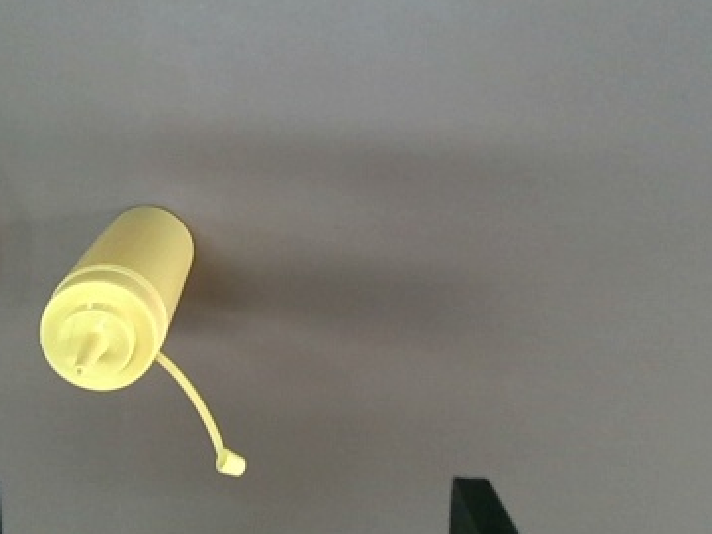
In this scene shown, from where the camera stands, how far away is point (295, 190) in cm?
53.6

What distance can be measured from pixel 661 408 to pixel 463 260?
7.64 inches

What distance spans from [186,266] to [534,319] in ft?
0.84

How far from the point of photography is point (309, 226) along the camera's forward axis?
1.787ft

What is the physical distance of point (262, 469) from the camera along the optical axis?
602 millimetres

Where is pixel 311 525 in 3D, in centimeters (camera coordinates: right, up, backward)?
(-3.6, -20.4, -61.9)

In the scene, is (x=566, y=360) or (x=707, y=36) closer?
(x=707, y=36)

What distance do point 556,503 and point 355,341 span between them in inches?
8.27

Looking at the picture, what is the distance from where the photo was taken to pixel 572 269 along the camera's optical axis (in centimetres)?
56.7

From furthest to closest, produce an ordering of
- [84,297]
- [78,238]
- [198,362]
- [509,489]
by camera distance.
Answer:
1. [509,489]
2. [198,362]
3. [78,238]
4. [84,297]

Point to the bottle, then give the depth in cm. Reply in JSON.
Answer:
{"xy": [117, 301], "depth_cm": 38.3}

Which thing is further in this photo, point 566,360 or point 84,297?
point 566,360

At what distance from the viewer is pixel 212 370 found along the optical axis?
0.57 m

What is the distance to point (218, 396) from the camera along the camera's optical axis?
1.906 feet

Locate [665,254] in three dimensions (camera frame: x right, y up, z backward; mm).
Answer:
(220, 10, -568)

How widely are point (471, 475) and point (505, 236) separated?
0.631 ft

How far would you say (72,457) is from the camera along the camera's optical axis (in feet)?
1.94

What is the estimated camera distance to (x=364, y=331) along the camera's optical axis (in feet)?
1.87
